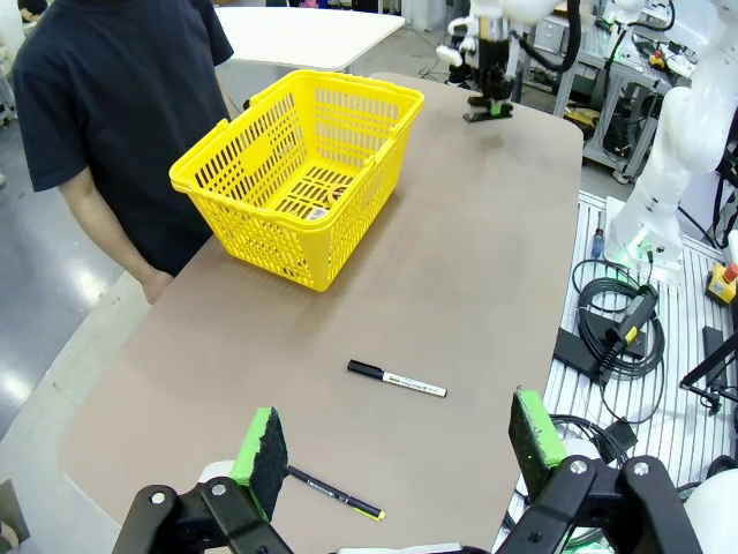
Which is farther out, the point at (668, 407) or the point at (117, 82)?
[a] the point at (668, 407)
[b] the point at (117, 82)
a
Work out how far the point at (611, 285) is from the camera's viewpoint.
[a] 43.7 cm
[b] 23.6 cm
[c] 12.7 cm
[d] 81.1 cm
d
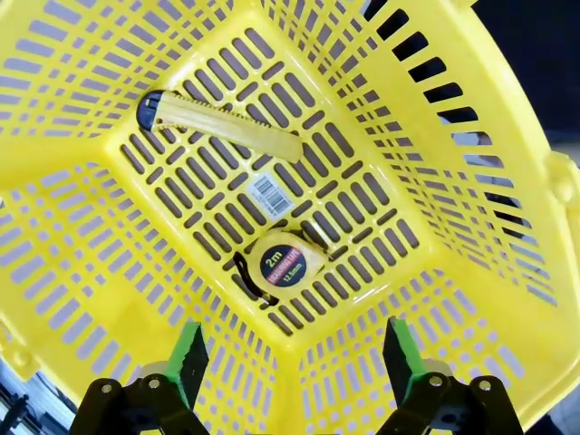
Which is farther out, the point at (295, 26) or the point at (38, 392)?
[a] the point at (38, 392)
[b] the point at (295, 26)
a
Work out how far the point at (207, 202) is from the camera's viewpoint.
[a] 9.1 cm
[b] 28.4 cm
[c] 19.5 cm
[d] 13.3 cm
b
